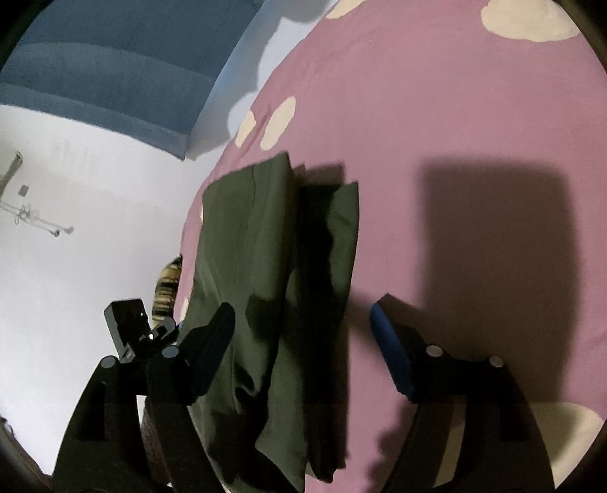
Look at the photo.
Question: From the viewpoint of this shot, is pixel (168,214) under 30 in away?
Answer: No

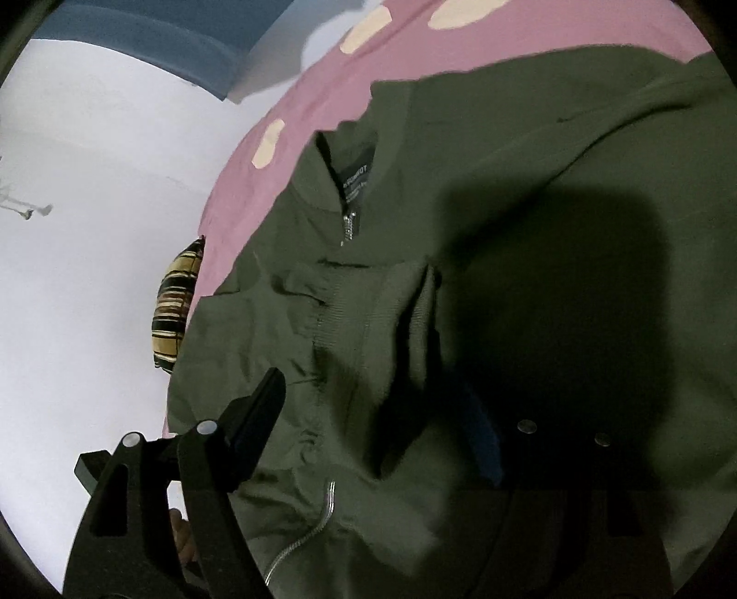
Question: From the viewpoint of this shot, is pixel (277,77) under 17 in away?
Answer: No

